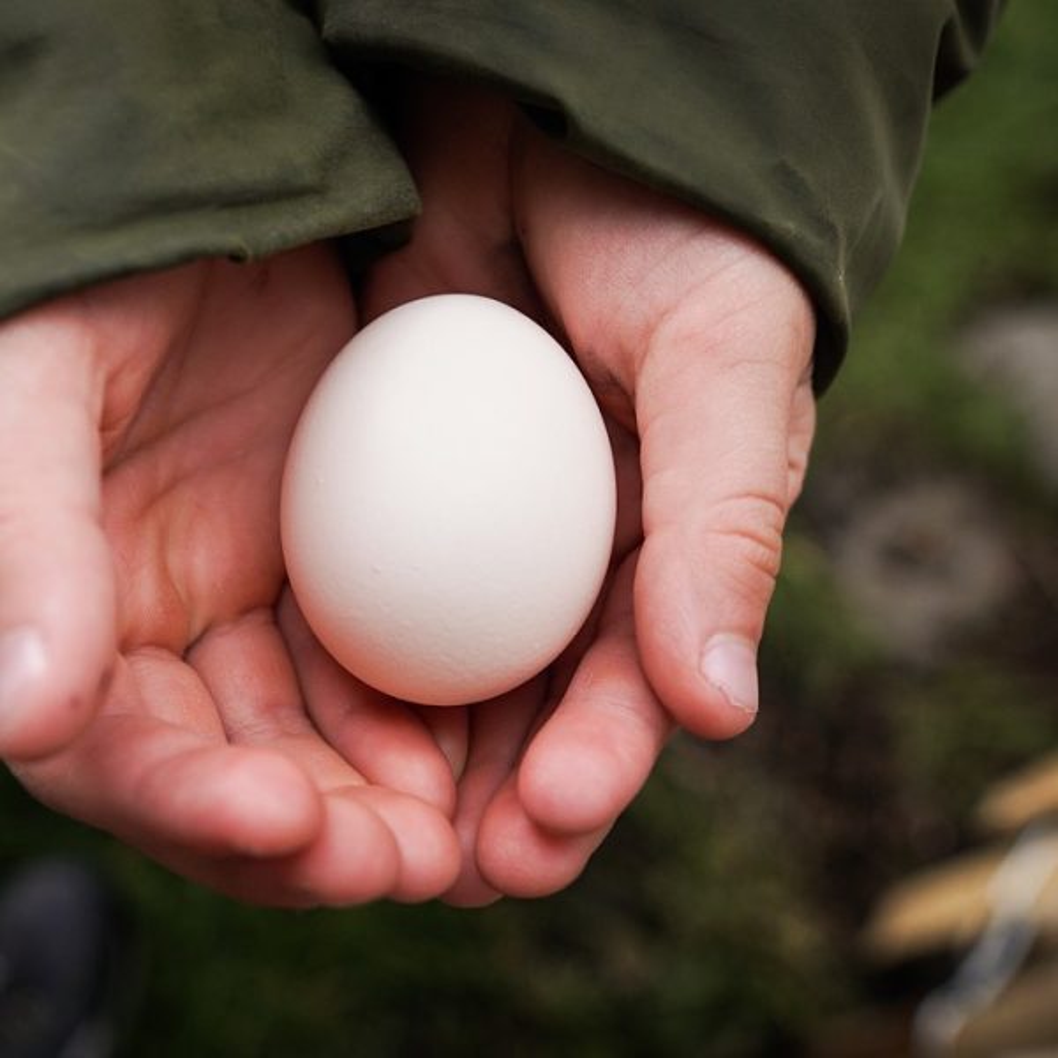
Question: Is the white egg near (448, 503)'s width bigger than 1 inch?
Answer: Yes

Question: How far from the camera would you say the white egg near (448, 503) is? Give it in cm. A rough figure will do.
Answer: I'd say 28 centimeters.

